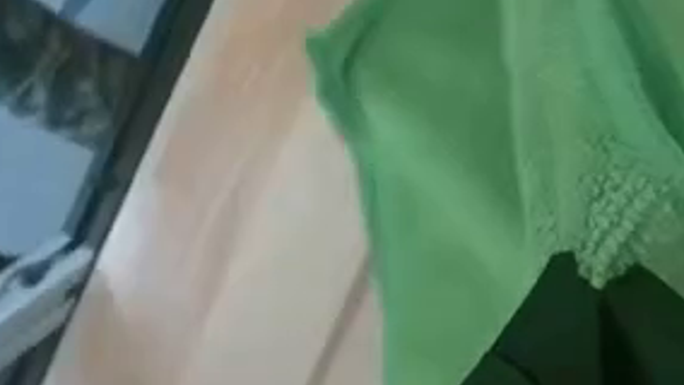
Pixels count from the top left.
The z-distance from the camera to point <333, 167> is 25.5 centimeters.
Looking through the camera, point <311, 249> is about 25.5 centimeters away.
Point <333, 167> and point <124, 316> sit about 9.5 centimeters from each other.
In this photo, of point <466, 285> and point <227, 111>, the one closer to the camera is point <466, 285>.
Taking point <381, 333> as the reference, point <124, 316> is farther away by 5.7 centimeters.
